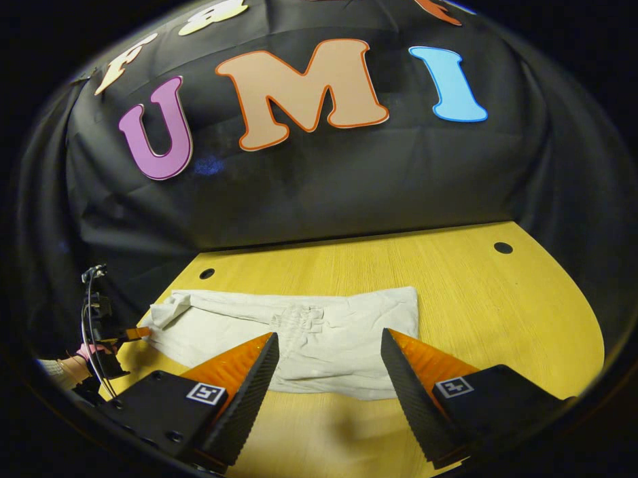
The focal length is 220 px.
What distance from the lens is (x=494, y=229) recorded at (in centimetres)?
52.5

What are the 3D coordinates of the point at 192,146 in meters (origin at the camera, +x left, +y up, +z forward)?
(0.318, 0.266, 0.433)

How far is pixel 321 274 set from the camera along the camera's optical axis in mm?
501

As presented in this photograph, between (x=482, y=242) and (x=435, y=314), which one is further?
(x=482, y=242)

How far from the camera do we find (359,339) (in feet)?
1.04

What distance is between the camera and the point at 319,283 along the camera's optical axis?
47.3 cm

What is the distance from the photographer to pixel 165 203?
54.0 cm

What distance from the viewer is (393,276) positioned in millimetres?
452

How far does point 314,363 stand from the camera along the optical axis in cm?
28.6

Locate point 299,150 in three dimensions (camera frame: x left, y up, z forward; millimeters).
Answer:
(43, 222, 445)

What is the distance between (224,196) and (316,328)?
17.04 inches

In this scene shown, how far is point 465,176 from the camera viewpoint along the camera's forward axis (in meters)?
0.43

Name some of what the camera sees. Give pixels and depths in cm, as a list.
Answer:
- wooden table [473, 301]: 33.1 cm
- black cloth wall [325, 179]: 49.0 cm

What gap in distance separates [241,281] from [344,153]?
16.72 inches

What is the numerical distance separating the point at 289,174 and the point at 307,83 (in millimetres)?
247

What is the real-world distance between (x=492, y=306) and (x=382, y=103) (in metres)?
0.51

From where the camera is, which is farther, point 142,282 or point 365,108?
point 142,282
